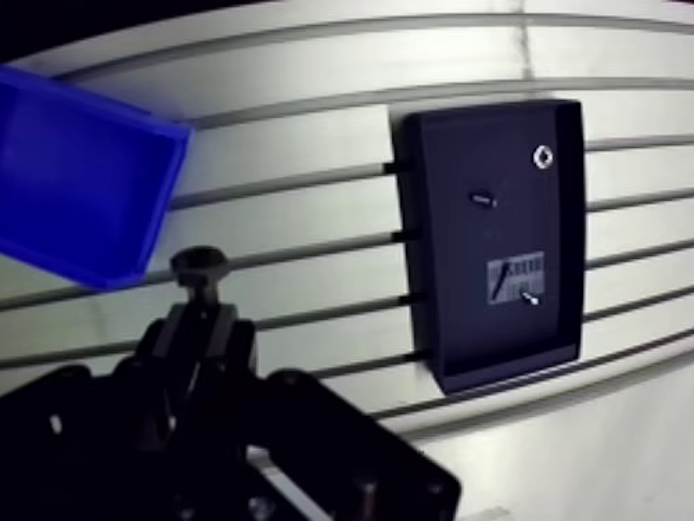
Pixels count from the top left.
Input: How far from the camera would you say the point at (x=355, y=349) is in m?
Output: 0.404 m.
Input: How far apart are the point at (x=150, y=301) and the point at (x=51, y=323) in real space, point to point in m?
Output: 0.084 m.
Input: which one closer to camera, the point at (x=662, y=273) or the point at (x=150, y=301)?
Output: The point at (x=150, y=301).
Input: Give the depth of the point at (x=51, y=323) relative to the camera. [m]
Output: 0.356 m.
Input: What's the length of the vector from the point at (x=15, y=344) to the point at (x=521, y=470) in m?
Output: 0.467 m.
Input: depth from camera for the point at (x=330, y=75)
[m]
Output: 0.338 m.
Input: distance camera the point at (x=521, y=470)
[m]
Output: 0.468 m.
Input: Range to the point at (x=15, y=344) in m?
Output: 0.356 m.
